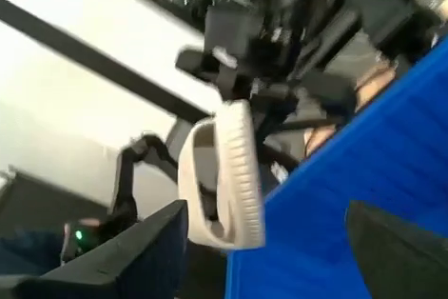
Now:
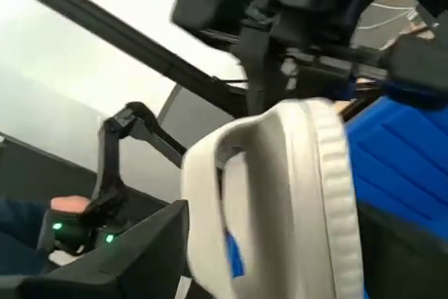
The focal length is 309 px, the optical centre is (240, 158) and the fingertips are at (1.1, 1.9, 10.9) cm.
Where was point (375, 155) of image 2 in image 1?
[345, 170]
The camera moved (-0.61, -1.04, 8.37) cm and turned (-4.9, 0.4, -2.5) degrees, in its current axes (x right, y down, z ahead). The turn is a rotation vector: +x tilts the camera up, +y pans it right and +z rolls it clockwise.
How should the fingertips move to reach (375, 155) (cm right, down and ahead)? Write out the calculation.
Match in image 1: (345, 170)
Lens distortion: small
With the camera's turn undone = (345, 170) rotated by (4.9, -0.4, 2.5) degrees = (343, 148)
Shift in x = 343 − 375 = -32 px
Pixels from centre = 343 − 240 = 103 px
Depth = (focal length × move right − pixels from centre × move ahead) ÷ shift = (309 × (-0.61) − 103 × 8.37) ÷ (-32) = (-188.49 − 862.11) ÷ (-32) = -1050.6 ÷ (-32) = 32.8 cm
Right of the camera = (x − centre x) × depth ÷ focal length = (375 − 240) × 32.8 ÷ 309 = 14.3 cm
Down from the camera = (y − centre y) × depth ÷ focal length = (155 − 158) × 32.8 ÷ 309 = -0.3 cm
From the fingertips = (right, down, depth) − fingertips = (14.3, -0.3, 32.8) − (1.1, 1.9, 10.9) = (13.2, -2.2, 21.9) cm
If I closed now, would that point be between the fingertips? no
